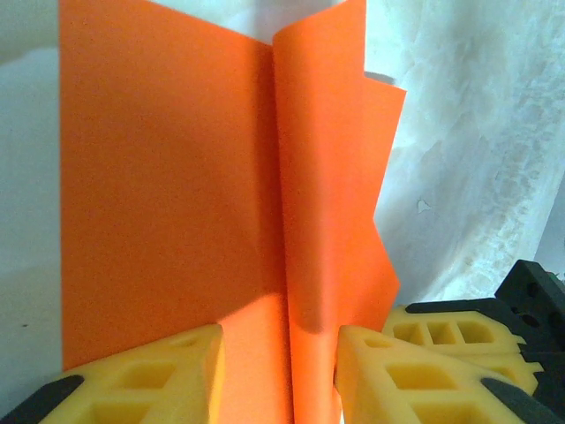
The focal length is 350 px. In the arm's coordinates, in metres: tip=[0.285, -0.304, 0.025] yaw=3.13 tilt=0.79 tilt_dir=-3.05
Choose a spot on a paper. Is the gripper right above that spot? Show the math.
Paper: at (168, 194)
Where the gripper would land: (258, 327)
Gap right in the picture: about -0.021 m
Gap up in the picture: about 0.044 m
Picture right, in the arm's axes = (cos(yaw), sin(yaw)) = (cos(3.13), sin(3.13)) = (-1.000, 0.012)
Picture up, in the arm's axes = (-sin(yaw), cos(yaw)) = (-0.012, -1.000)
Move = gap right * picture right + gap up * picture up = -0.021 * (-1.000, 0.012) + 0.044 * (-0.012, -1.000) = (0.020, -0.044) m
Target = tip + move = (0.285, -0.304) + (0.020, -0.044) = (0.305, -0.348) m
Length of the move = sqrt(0.020^2 + (-0.044)^2) = 0.048 m
Lined up (within 0.02 m)? 0.048 >= 0.02, so no
